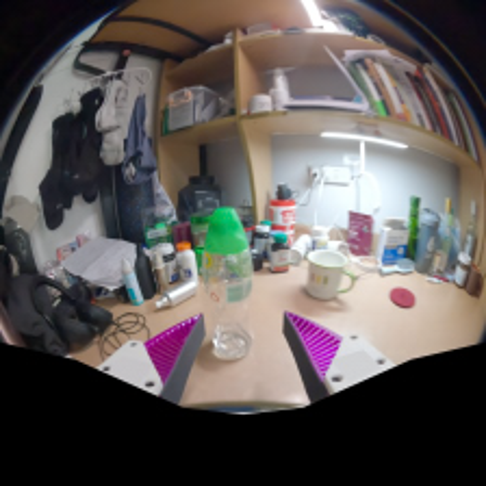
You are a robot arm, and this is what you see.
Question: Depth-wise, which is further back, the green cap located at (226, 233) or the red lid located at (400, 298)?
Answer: red lid

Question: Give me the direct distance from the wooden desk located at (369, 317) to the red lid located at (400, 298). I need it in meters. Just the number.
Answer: 0.136

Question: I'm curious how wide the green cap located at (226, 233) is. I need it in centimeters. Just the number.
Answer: 4.1

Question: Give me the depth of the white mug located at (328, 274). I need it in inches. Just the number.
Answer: 14.8

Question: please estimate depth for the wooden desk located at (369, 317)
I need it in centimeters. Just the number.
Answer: 31.3

